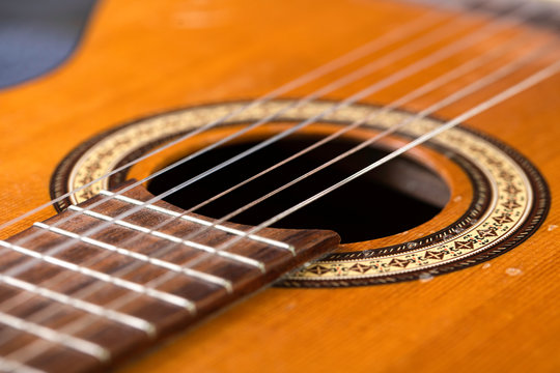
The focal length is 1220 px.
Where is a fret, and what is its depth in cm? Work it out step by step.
Pixel: (141, 256)
Endpoints: (35, 223), (230, 285)
Apparent size = √((230 - 35)² + (285 - 223)²) = 205 px
Actual size ≈ 4.8 cm
Distance = focal length × actual size / apparent size = 1220 × 4.8 / 205 = 28.6 cm
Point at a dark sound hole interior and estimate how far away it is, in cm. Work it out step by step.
Pixel: (335, 209)
Endpoints: (155, 178), (447, 199)
Apparent size = √((447 - 155)² + (199 - 178)²) = 293 px
Actual size ≈ 9.0 cm
Distance = focal length × actual size / apparent size = 1220 × 9.0 / 293 = 37.5 cm
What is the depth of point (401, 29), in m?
0.453
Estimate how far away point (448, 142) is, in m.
0.368
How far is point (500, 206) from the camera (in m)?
0.331
